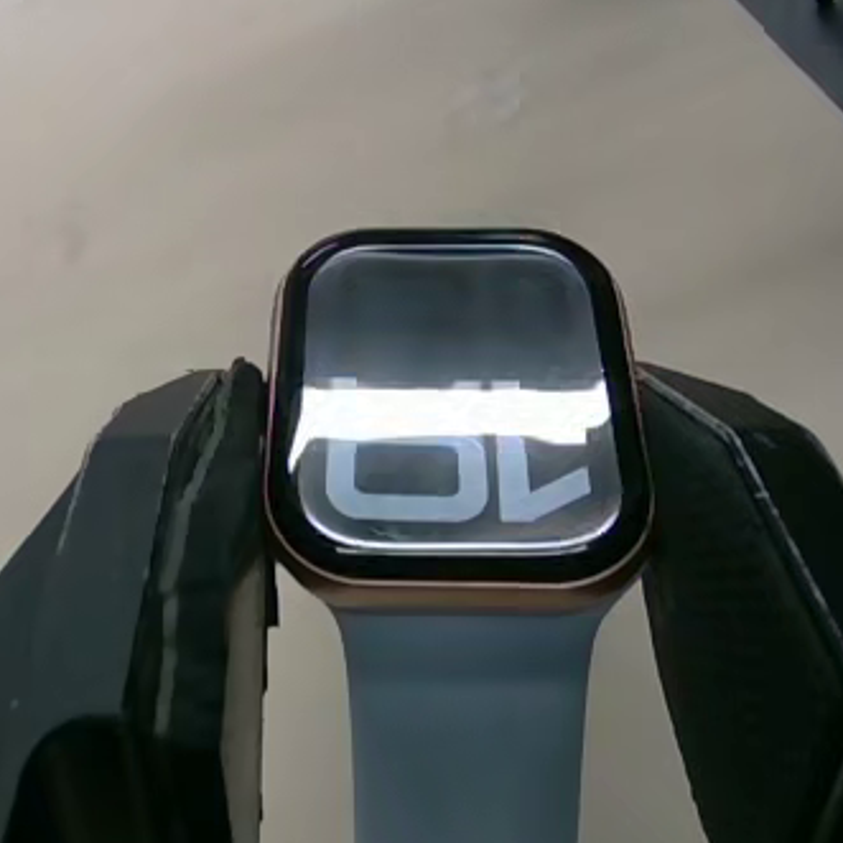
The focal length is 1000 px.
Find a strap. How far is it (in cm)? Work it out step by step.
Pixel: (467, 701)
Opposite edges: (355, 778), (579, 774)
Span in pixels = sqrt((579 - 355)^2 + (778 - 774)^2) = 224 px
True span ≈ 2.0 cm
Distance = focal length * true span / span in pixels = 1000 * 2.0 / 224 = 8.9 cm
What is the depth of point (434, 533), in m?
0.081
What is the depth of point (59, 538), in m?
0.069
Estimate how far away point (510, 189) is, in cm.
27.6
